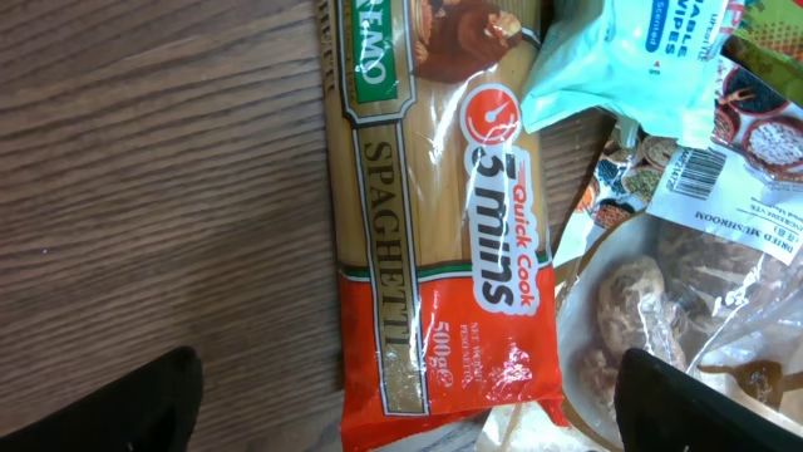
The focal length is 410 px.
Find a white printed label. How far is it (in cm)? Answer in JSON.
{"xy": [715, 196], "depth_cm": 15.1}
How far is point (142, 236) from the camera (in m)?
0.16
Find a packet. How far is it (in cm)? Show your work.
Location: (444, 259)
Edge pixels: (336, 226), (544, 214)
Span in the image = √((544 - 336)² + (226 - 214)²) = 208 px
Physical span ≈ 7.2 cm
Distance from the camera = focal length × physical span / span in the image = 410 × 7.2 / 208 = 14.2 cm
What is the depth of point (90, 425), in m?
0.06
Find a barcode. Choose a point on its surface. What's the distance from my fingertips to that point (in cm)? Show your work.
Where the fingertips would meet: pixel (398, 371), depth ≈ 9.5 cm
Barcode: pixel (704, 167), depth ≈ 15.4 cm
Forward = object depth - fingertip depth = 15.4 - 9.5 = 5.9 cm
Right of the fingertips ≈ 11.6 cm
Down from the fingertips ≈ -5.6 cm
Distance = √(forward² + right² + down²) = √(5.9² + 11.6² + (-5.6)²) = 14.2 cm
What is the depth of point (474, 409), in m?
0.15
